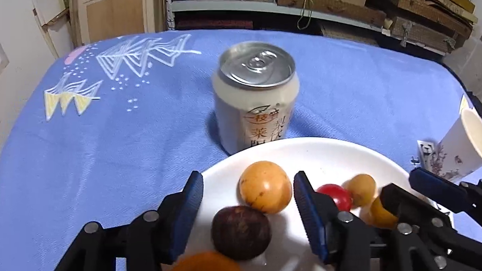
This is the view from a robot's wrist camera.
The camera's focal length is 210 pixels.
What's the z-distance of the blue patterned cloth from the camera? Round it.
Answer:
Around 23 centimetres
Tell me if the large yellow-orange fruit near x=264, y=185 would slide into a 5 centimetres opening without touching the sides.
Answer:
Yes
What's the range from the camera to the large yellow-orange fruit near x=264, y=185? Round it.
Answer:
Around 14 centimetres
